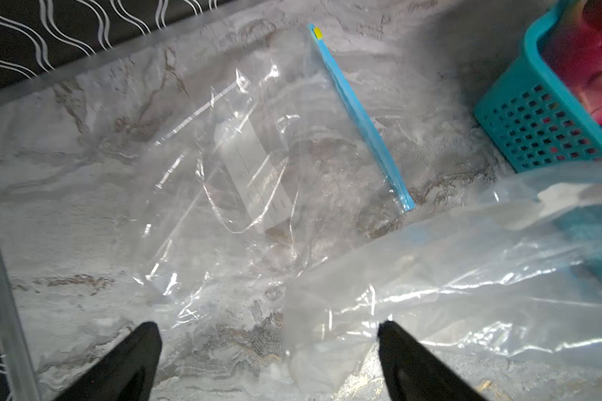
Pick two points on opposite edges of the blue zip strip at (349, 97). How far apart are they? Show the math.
True size ~ 27.5 cm
Endpoints: (308, 25), (412, 208)
Size in pixels = sqrt((412 - 308)**2 + (208 - 25)**2) = 210 px
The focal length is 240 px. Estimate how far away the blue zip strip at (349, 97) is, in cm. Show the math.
Distance from the camera = focal length * true size / size in pixels = 240 * 27.5 / 210 = 31.4 cm
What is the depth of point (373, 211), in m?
0.30
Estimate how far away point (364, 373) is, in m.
0.27
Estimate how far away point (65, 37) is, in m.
0.31
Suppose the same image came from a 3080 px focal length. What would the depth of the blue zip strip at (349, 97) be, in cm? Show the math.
Distance from the camera = focal length * true size / size in pixels = 3080 * 27.5 / 210 = 403.3 cm
